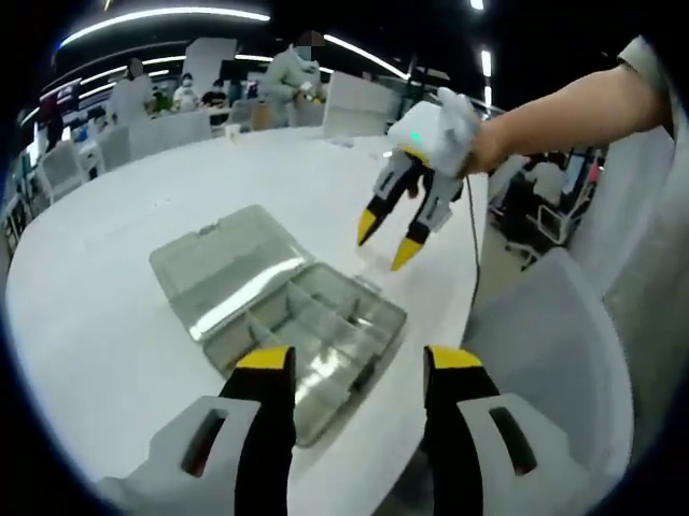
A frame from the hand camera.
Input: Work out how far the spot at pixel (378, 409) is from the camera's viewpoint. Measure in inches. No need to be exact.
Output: 7in.
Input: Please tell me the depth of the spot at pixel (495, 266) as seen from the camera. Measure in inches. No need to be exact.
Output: Around 74in.
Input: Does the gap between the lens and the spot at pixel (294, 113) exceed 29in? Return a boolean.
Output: true
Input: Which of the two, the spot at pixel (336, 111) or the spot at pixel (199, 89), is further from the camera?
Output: I'd go with the spot at pixel (199, 89).
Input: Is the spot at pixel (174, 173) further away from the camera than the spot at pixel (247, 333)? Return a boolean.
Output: true
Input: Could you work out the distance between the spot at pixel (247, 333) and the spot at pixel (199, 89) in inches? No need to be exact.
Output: roughly 176in
